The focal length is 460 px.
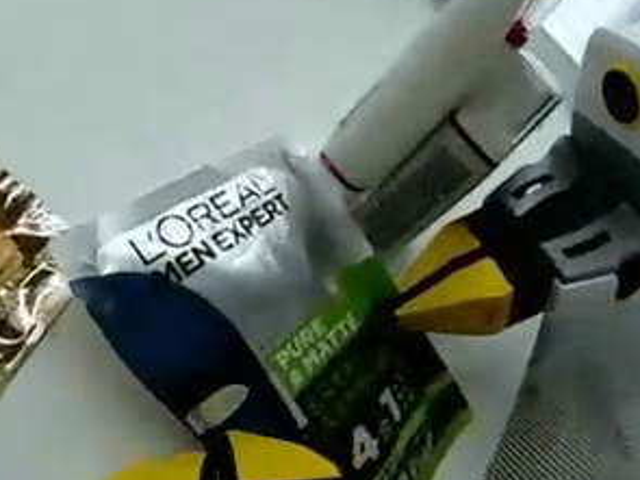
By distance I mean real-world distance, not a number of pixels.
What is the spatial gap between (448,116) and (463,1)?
4.8 centimetres

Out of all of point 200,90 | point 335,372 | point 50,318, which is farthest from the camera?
point 200,90

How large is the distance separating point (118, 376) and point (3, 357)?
0.035 m

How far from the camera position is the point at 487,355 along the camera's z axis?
255mm

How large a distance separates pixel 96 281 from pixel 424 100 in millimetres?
130

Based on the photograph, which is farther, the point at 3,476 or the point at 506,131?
the point at 506,131

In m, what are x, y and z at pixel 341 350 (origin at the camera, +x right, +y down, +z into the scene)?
(0.009, 0.039, 0.160)

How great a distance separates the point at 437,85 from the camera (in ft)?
0.526

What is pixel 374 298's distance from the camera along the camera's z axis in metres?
0.179

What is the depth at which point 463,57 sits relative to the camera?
150 millimetres

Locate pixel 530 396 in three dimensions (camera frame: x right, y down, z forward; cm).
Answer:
(14.4, 10.0, 26.9)

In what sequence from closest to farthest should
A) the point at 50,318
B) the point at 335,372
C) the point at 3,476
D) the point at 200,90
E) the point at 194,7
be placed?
the point at 3,476 → the point at 50,318 → the point at 335,372 → the point at 200,90 → the point at 194,7

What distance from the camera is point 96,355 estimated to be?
0.122m

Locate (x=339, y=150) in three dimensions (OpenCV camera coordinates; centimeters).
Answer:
(0.9, -3.6, 18.9)

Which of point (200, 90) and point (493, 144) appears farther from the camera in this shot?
point (200, 90)

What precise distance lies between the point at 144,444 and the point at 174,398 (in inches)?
0.68

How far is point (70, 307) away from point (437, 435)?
0.152 m

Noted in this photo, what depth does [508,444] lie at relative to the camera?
22.9 centimetres

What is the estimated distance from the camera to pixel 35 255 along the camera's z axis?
0.124 meters

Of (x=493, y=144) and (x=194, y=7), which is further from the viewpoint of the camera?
(x=194, y=7)

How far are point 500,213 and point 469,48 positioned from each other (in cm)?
8.0

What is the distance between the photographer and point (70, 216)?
0.460 ft

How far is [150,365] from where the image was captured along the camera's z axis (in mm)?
118
